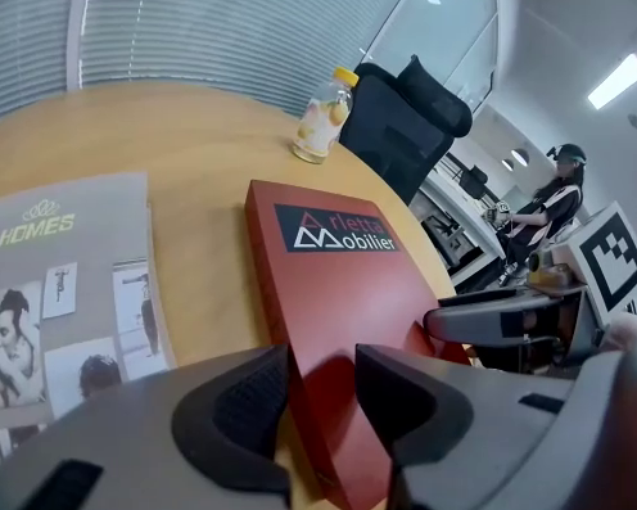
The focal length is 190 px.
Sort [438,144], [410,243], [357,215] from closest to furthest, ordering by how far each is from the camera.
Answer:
[357,215]
[410,243]
[438,144]

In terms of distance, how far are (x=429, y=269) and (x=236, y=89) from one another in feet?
2.726

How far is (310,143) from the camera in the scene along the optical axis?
0.310 metres

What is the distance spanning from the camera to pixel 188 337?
0.107m

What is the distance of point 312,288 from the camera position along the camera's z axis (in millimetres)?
135

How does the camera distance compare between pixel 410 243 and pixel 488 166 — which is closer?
pixel 410 243

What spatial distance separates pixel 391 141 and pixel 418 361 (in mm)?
761

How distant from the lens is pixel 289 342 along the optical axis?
10.8 centimetres

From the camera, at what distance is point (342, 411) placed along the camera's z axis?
0.095 metres

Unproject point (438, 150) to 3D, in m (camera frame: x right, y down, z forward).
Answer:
(0.481, -0.419, 0.649)

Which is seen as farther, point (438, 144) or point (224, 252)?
point (438, 144)

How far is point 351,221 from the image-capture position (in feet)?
0.655

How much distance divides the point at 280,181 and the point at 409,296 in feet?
0.717

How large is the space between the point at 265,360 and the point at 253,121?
1.533 ft

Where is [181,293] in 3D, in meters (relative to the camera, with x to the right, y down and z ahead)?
(-0.097, 0.028, 0.121)

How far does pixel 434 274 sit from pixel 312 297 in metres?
0.256

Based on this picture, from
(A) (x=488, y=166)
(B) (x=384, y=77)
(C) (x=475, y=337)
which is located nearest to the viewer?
(C) (x=475, y=337)

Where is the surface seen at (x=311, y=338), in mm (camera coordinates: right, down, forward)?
(-4, 49, 110)

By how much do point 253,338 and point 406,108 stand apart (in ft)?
2.522

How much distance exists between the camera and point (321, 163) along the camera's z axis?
36.4cm

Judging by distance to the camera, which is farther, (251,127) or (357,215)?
(251,127)

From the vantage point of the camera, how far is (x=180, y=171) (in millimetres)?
191

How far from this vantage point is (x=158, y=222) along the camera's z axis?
14.3 cm
